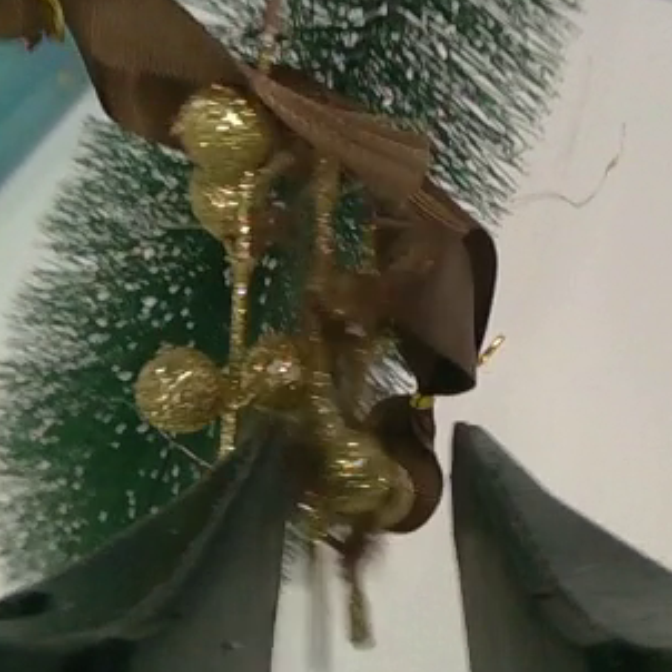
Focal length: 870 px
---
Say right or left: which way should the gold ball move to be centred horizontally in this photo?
right
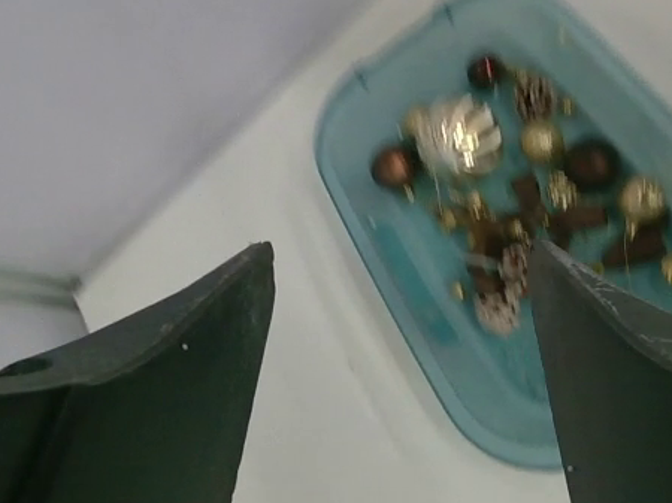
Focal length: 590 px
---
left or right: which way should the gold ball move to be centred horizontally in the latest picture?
left
